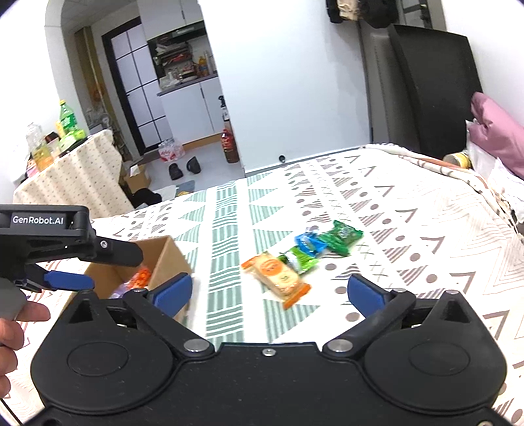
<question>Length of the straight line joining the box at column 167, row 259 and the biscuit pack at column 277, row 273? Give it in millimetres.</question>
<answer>151 millimeters</answer>
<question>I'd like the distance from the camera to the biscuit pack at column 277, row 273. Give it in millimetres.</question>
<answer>328 millimeters</answer>
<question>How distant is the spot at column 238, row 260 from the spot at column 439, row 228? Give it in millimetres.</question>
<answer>341 millimeters</answer>
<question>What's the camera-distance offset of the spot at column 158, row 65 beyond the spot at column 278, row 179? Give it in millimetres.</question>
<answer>1806 millimeters</answer>
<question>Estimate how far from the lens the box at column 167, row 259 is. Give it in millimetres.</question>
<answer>307 millimeters</answer>
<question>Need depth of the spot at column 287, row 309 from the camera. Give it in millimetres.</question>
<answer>301 millimeters</answer>
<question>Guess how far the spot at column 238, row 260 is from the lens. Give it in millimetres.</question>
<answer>403 millimeters</answer>
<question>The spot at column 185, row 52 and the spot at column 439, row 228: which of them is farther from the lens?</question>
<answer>the spot at column 185, row 52</answer>
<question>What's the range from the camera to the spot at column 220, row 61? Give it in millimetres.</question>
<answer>1210 millimeters</answer>
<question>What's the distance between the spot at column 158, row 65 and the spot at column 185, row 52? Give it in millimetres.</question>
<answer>383 millimeters</answer>
